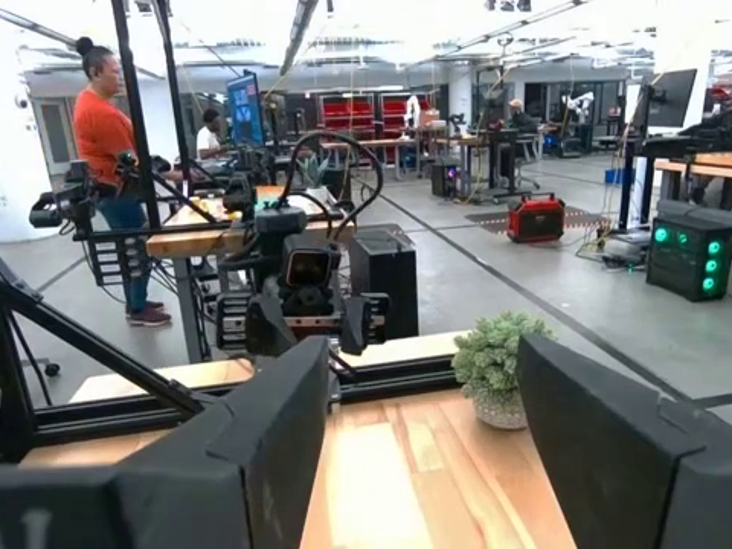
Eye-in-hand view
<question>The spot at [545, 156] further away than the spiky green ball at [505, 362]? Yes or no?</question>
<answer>yes</answer>
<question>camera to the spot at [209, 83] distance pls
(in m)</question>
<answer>5.196</answer>
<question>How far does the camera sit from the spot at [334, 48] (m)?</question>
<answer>5.292</answer>
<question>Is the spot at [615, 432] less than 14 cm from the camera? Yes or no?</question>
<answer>yes</answer>
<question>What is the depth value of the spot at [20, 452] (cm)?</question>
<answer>65.1</answer>
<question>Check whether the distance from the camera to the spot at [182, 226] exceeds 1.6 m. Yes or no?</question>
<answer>yes</answer>
